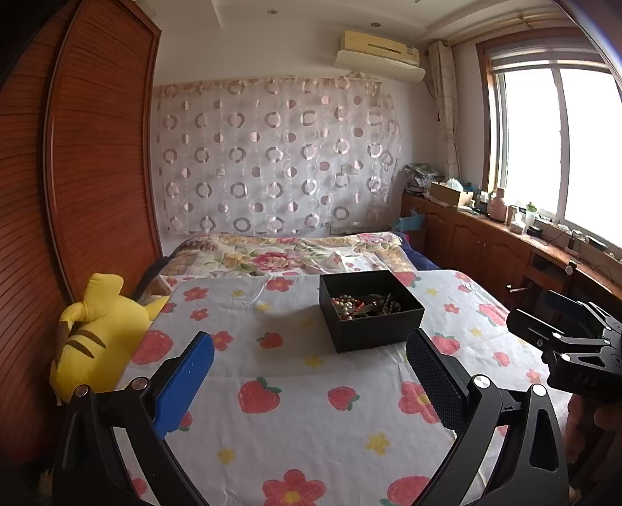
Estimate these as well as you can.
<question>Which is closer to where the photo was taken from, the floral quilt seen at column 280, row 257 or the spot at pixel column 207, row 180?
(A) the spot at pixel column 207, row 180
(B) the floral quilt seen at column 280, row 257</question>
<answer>B</answer>
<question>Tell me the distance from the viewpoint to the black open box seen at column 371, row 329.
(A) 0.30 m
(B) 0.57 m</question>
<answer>A</answer>
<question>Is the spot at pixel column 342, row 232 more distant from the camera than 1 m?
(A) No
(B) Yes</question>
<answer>B</answer>
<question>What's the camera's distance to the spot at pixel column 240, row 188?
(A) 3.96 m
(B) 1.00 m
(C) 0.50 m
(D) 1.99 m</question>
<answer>D</answer>
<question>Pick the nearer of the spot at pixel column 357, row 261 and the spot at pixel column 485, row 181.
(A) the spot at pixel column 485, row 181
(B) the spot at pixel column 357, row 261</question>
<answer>B</answer>
